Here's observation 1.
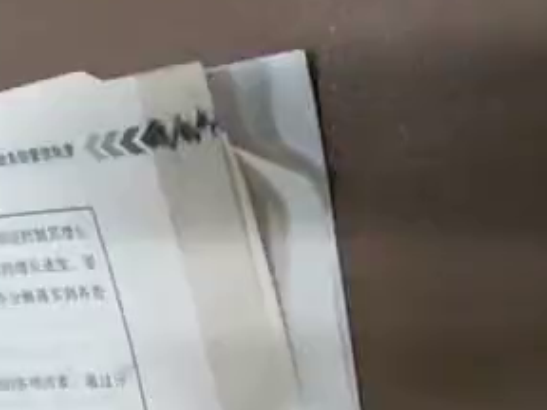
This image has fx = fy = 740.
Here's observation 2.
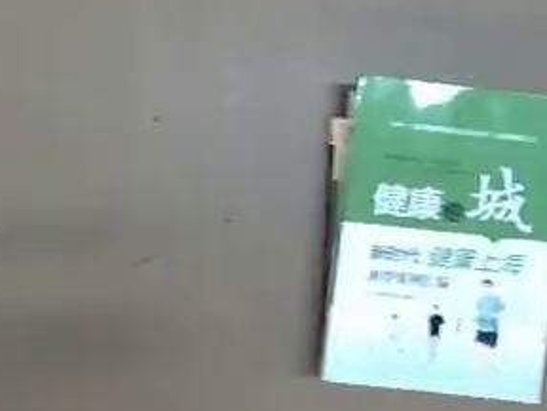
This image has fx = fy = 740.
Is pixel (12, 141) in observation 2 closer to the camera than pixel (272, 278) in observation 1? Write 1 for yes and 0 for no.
0
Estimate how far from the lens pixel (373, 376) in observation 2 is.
approximately 23.2 in
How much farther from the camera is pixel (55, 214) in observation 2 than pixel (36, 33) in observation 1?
16.3 in
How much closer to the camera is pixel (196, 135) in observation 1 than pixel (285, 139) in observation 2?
18.2 in
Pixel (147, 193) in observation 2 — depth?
approximately 23.5 in
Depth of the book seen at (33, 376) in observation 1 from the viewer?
approximately 6.5 in
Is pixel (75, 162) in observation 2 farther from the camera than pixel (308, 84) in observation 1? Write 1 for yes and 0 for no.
1
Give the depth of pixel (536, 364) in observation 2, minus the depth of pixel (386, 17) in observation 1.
18.7 in
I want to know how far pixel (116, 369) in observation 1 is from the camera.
approximately 6.2 in
